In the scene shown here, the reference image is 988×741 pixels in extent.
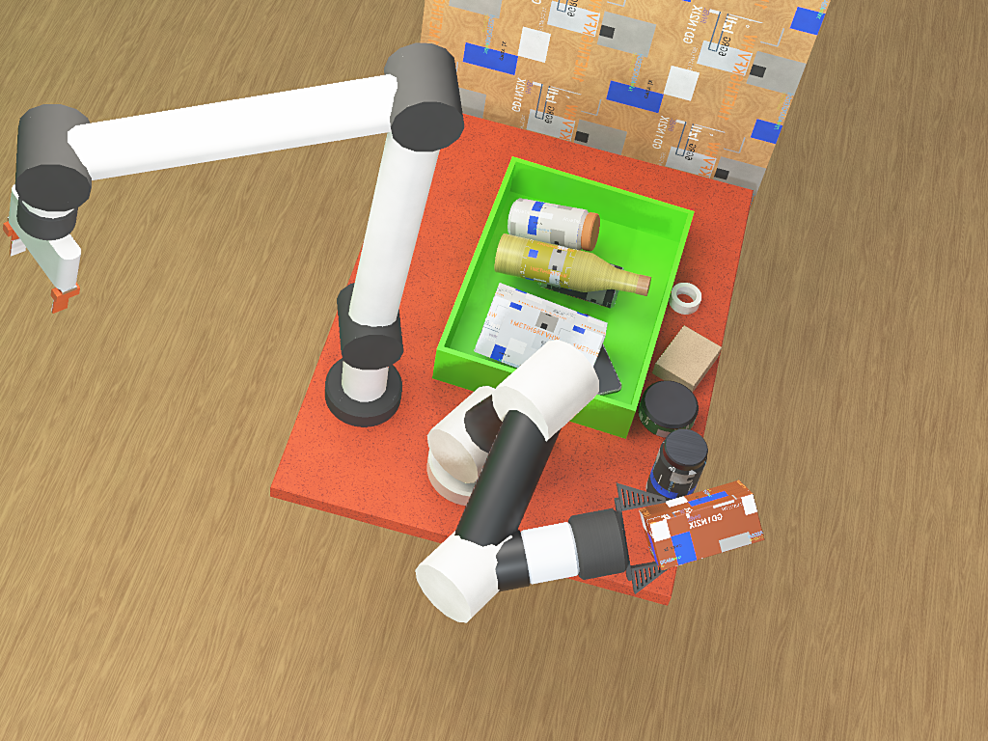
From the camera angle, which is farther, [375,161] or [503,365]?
[375,161]

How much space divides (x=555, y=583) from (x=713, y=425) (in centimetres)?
53.3

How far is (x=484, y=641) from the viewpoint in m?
3.222

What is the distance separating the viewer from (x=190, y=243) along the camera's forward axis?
368.3 centimetres

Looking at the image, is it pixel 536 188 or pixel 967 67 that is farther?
pixel 967 67

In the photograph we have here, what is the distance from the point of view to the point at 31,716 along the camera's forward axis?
302.9 cm

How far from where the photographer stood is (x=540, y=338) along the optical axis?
2403 millimetres

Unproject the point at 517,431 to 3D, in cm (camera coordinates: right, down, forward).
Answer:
(2.9, 7.6, 207.1)

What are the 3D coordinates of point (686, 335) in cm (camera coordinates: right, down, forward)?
(29.3, -5.4, 252.7)

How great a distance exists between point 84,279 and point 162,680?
959mm

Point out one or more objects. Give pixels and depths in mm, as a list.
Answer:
- jar [554,224]: 2513 mm
- can [668,407]: 2439 mm

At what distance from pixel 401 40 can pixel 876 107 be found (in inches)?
47.45

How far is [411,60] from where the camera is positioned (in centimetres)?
190.0

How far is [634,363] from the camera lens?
2.517 metres

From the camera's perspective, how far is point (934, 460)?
3.591 meters

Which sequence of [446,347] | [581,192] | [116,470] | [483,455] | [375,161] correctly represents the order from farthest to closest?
[375,161]
[116,470]
[581,192]
[446,347]
[483,455]

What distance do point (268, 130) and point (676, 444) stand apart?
74.9 cm

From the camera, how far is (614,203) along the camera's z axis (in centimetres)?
263.4
